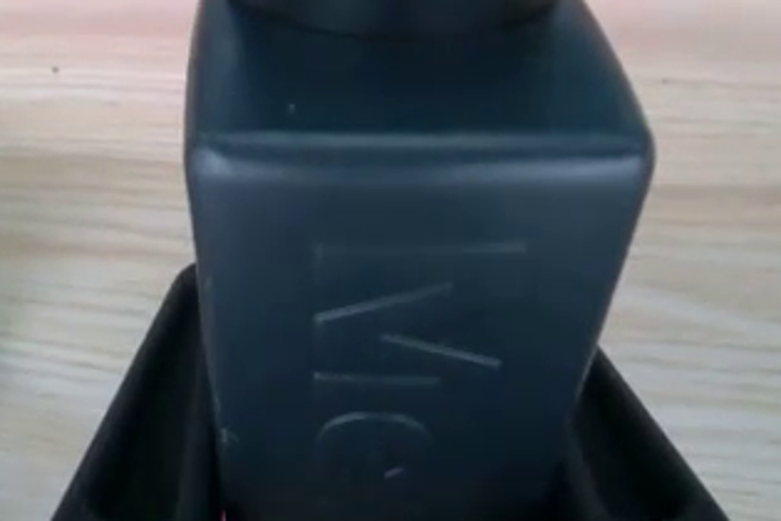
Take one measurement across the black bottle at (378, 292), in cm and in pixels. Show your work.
Actual size ≈ 3.2 cm
Opposite edges: (202, 292), (611, 292)
Size in the image = 611 - 202 = 409 px
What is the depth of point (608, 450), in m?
0.091
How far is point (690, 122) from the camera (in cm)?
25.2
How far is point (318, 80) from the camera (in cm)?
6.0
